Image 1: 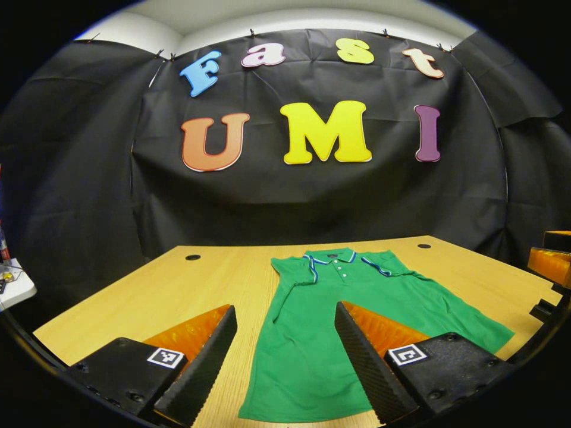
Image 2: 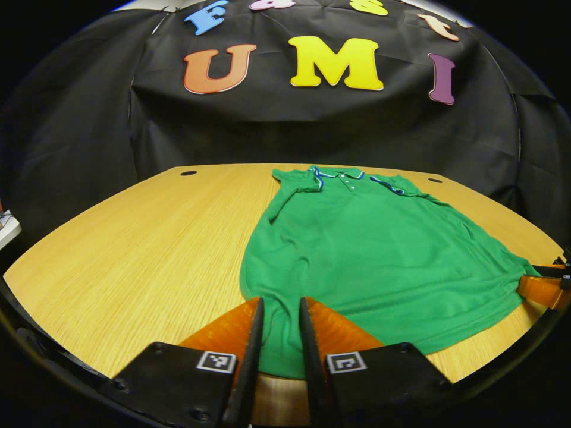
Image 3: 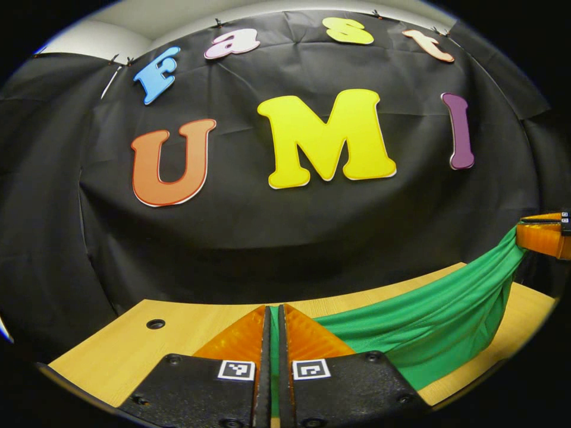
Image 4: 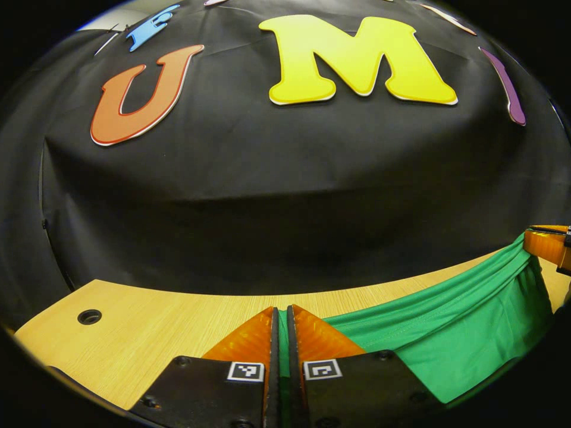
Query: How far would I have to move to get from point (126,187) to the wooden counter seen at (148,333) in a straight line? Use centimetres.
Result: 29.0 centimeters.
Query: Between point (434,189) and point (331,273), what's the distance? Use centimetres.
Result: 25.6 centimeters.
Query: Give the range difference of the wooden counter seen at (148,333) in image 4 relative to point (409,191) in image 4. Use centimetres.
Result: -11.6 centimeters.
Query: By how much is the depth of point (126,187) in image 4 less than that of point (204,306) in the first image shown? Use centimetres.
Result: 5.0 centimeters.
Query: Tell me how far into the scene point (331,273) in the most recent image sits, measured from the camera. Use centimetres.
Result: 28.8 centimeters.
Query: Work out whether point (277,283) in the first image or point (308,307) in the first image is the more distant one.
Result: Point (277,283) in the first image.
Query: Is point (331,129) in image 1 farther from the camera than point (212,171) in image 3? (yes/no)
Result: Yes.
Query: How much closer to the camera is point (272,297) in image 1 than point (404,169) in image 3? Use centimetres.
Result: 7.6 centimeters.
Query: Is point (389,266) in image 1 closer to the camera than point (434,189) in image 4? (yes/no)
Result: No.
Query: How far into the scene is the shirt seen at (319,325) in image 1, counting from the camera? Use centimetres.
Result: 27.0 centimeters.
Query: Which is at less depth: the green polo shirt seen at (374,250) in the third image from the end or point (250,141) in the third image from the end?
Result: The green polo shirt seen at (374,250) in the third image from the end.
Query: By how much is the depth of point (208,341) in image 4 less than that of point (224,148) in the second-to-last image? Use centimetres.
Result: 31.5 centimeters.
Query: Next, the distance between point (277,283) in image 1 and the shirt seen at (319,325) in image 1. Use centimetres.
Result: 17.4 centimeters.
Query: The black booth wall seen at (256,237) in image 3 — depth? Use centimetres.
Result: 47.8 centimeters.
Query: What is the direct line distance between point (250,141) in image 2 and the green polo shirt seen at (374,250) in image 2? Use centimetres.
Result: 62.9 centimeters.
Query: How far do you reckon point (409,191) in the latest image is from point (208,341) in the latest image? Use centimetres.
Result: 37.8 centimeters.
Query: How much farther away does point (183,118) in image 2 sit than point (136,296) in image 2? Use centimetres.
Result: 48.9 centimeters.
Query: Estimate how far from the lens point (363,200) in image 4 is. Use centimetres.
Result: 27.1 centimeters.
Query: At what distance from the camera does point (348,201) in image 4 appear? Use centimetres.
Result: 27.1 centimeters.
